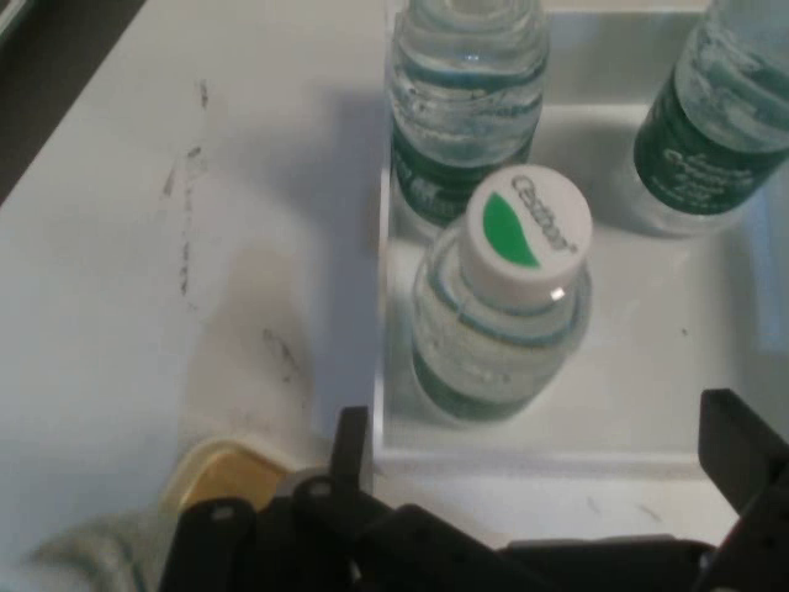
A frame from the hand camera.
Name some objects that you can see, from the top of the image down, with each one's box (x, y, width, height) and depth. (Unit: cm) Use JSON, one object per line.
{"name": "clear plastic water bottle", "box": [632, 0, 157, 236], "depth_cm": 28.9}
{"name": "clear plastic water bottle", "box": [388, 0, 161, 226], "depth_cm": 25.5}
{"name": "white tray", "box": [374, 11, 415, 466], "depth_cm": 36.7}
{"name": "clear plastic water bottle", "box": [413, 165, 179, 256], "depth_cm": 19.9}
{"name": "clear plastic water bottle", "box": [0, 511, 178, 81], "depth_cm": 33.9}

